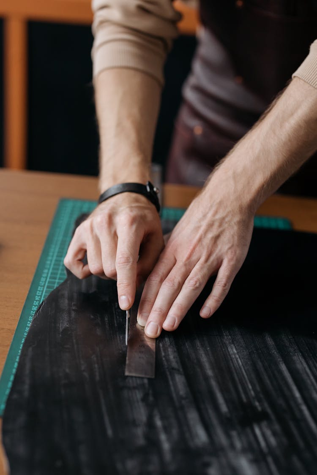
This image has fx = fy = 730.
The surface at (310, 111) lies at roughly 82.9cm from the camera.
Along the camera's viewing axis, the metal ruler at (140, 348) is 77.7cm out.
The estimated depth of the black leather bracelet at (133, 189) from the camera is 88.7cm.
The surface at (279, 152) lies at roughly 84.5cm from the camera.
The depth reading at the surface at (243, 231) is 84.5cm.
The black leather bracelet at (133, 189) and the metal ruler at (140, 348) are 20.9cm apart.
